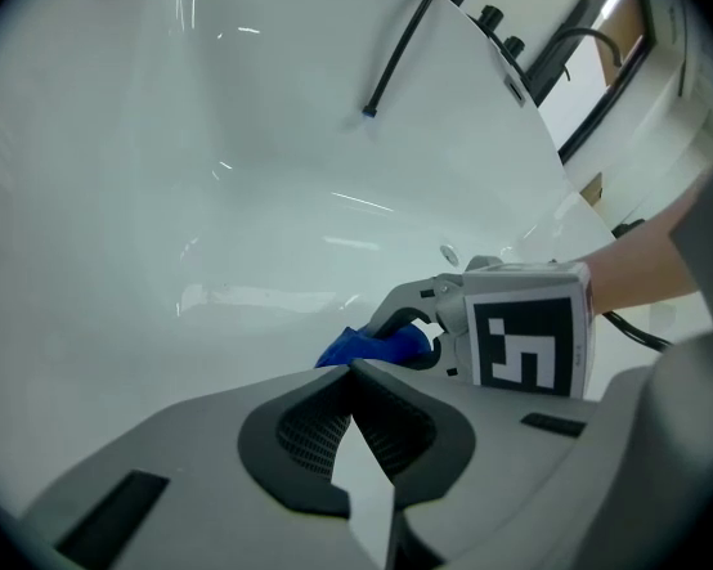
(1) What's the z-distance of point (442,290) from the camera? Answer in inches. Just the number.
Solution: 5.6
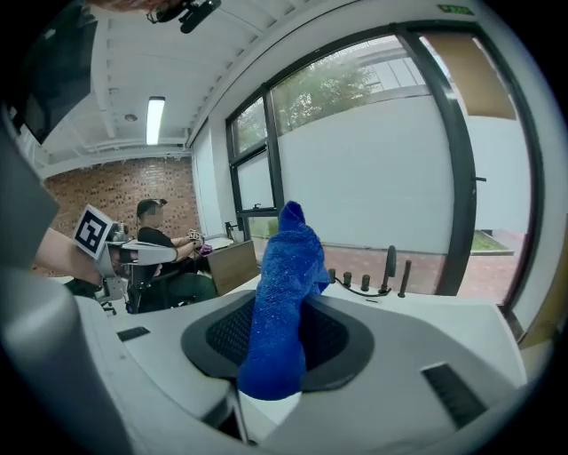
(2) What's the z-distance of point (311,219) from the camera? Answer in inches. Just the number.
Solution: 51.7
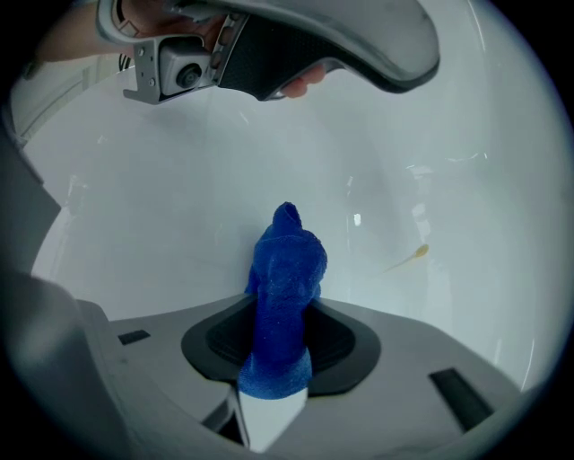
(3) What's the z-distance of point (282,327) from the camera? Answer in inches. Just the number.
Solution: 3.5
